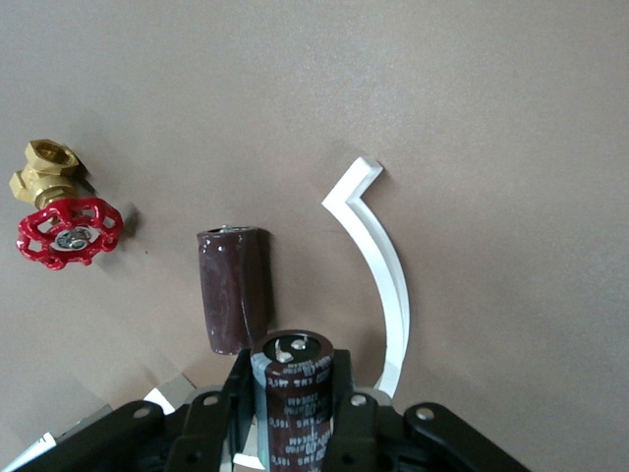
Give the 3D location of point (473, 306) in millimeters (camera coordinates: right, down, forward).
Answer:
(71, 30, 173)

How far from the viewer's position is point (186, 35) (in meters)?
0.197

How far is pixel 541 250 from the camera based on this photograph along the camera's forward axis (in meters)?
0.160

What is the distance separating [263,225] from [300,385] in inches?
3.84

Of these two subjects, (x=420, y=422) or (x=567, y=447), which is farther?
(x=567, y=447)

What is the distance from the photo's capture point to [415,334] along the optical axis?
0.183 m

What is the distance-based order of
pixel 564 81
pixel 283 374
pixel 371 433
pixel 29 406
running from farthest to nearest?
1. pixel 29 406
2. pixel 564 81
3. pixel 283 374
4. pixel 371 433

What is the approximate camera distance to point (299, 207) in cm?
19.3

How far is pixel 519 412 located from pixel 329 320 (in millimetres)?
97

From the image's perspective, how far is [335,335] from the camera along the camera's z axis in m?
0.198

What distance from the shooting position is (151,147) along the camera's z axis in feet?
0.709

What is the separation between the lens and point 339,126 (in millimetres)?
179

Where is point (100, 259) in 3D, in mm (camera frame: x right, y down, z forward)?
(-140, 12, 244)

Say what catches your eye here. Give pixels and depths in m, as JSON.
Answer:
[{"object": "red handwheel", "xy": [62, 212], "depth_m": 0.193}, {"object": "curved white plastic strip", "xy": [384, 265], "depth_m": 0.158}, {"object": "dark brown capacitor", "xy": [293, 398], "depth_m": 0.124}]

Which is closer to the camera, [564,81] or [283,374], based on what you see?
[283,374]

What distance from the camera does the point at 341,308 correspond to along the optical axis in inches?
7.64

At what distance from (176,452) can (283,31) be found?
176 mm

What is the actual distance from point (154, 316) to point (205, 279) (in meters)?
0.076
